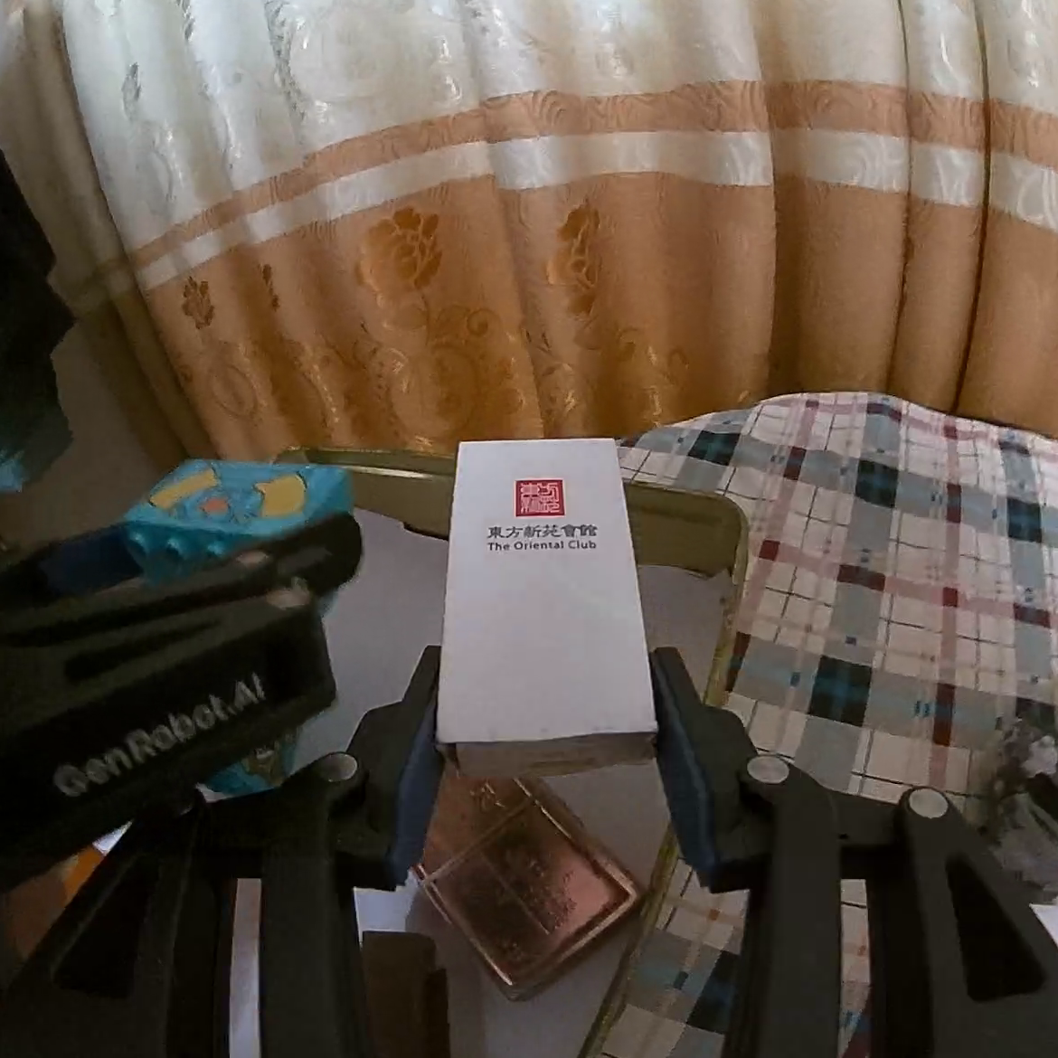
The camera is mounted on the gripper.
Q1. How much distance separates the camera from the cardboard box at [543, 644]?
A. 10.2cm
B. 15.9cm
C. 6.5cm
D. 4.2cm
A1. A. 10.2cm

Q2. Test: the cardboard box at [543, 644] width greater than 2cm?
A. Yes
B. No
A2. A. Yes

